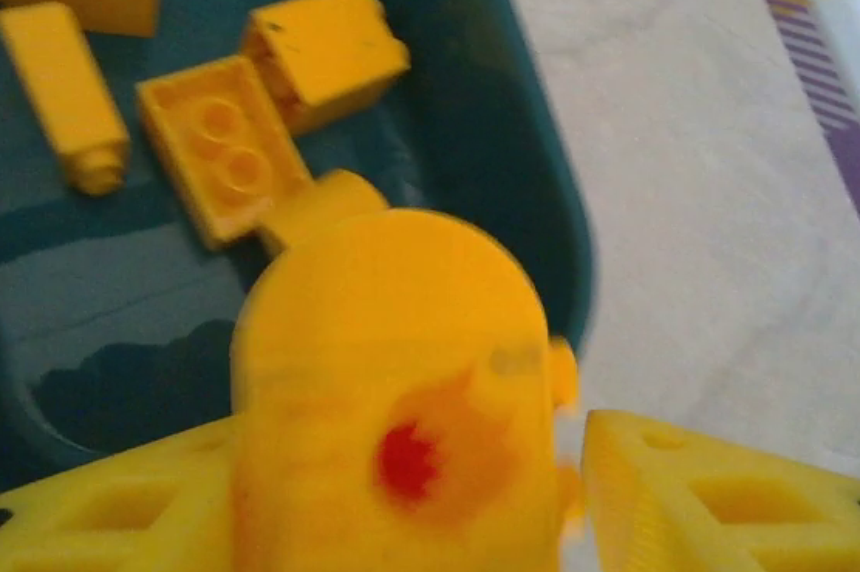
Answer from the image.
Q: Measuring in pixels up from the bottom edge of the photo, is the yellow lego near x=324, y=53 at a lesser height than the orange lego near x=225, y=146?
A: no
Q: Reading the image from its top edge downward, does the orange lego near x=225, y=146 come after the yellow lego near x=324, y=53?
A: yes
Q: If the two vertical halves of the frame changed places, would the orange lego near x=225, y=146 be found to the right of the centre line?
A: yes
